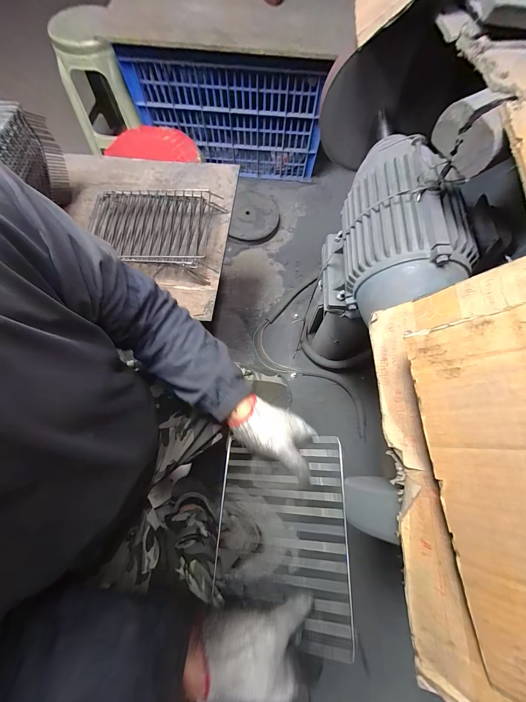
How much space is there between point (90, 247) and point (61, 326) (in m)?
0.095

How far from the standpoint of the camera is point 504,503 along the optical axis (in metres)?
0.197

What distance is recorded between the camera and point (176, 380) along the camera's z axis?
40.2cm

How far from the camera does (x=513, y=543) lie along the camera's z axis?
191 mm

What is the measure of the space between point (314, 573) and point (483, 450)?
0.925 feet

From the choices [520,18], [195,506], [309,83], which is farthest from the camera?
[309,83]

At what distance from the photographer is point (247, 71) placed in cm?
99.3

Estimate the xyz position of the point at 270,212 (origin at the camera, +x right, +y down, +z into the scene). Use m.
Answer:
(0.035, -0.650, 1.249)

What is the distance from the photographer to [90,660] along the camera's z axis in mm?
282

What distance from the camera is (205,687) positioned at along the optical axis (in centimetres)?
27.0

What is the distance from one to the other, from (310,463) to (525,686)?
262 mm

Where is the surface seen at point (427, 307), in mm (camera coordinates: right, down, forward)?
(184, -48, 299)

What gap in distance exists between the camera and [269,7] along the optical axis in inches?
40.04

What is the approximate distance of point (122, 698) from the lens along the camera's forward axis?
0.903 ft

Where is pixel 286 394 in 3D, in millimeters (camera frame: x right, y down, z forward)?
(58, 104, 644)

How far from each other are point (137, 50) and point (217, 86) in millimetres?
294

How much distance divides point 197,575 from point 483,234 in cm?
78.6

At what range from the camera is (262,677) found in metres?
0.278

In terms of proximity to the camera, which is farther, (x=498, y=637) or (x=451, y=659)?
(x=451, y=659)

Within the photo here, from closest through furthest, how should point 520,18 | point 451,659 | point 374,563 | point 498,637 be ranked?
1. point 498,637
2. point 451,659
3. point 520,18
4. point 374,563

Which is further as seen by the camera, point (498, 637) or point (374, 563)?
point (374, 563)

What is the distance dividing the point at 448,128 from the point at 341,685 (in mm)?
1422

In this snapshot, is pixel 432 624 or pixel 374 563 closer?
pixel 432 624
